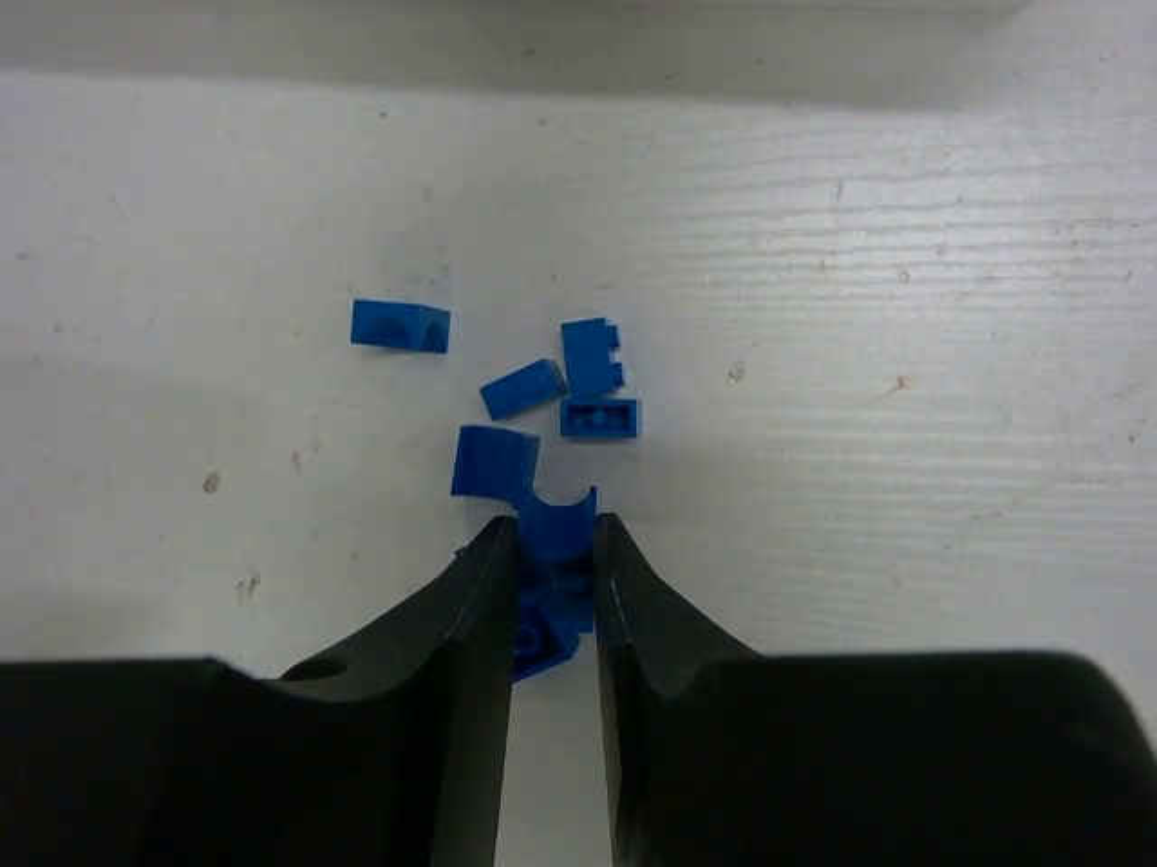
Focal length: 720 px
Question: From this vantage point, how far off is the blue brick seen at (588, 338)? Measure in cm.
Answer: 14.8cm

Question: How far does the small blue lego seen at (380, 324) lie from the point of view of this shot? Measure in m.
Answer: 0.151m

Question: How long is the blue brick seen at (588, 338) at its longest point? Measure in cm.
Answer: 1.5cm

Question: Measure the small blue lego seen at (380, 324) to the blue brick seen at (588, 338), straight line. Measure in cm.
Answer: 4.4cm

